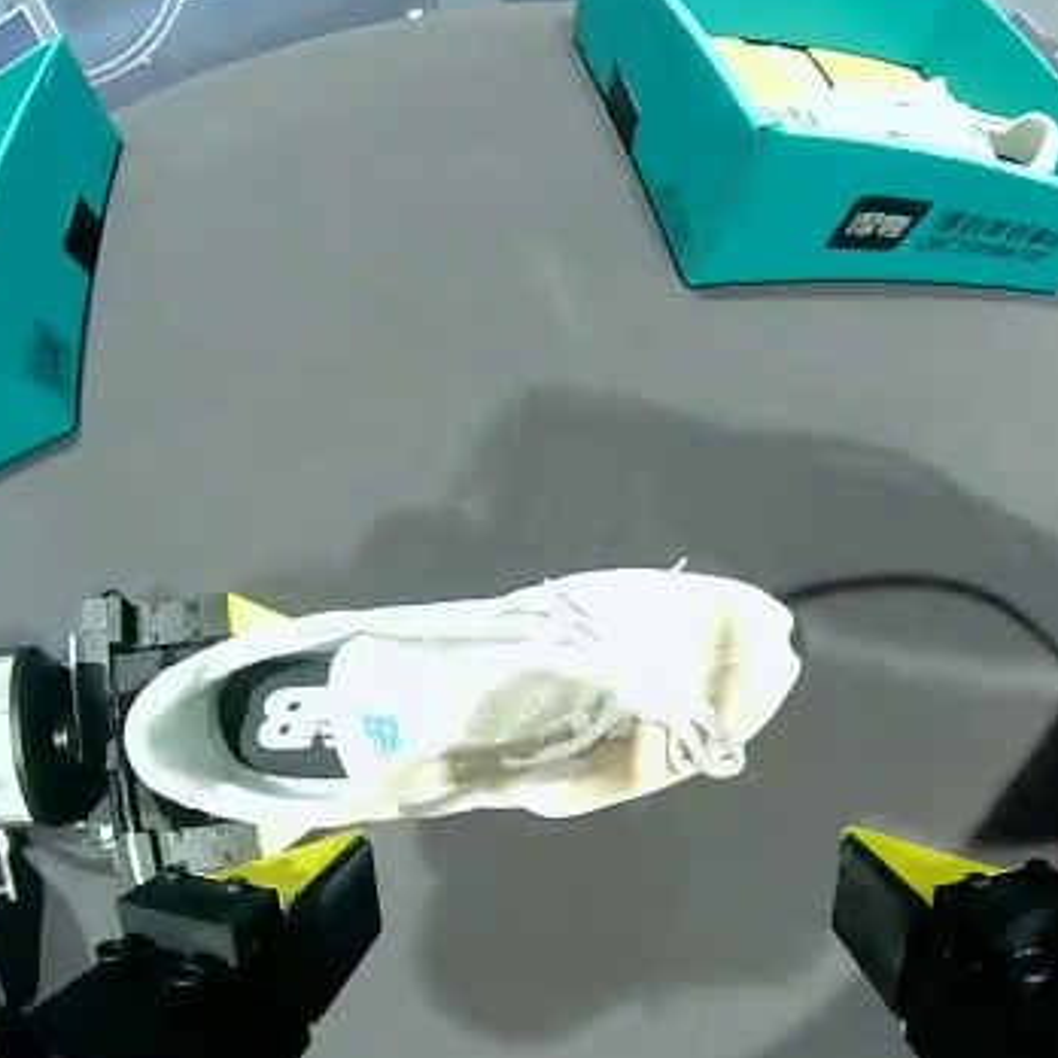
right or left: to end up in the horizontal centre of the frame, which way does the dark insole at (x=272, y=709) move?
Right
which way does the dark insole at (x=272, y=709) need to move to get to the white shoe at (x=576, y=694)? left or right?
Right
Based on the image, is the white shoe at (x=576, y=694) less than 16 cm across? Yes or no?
Yes
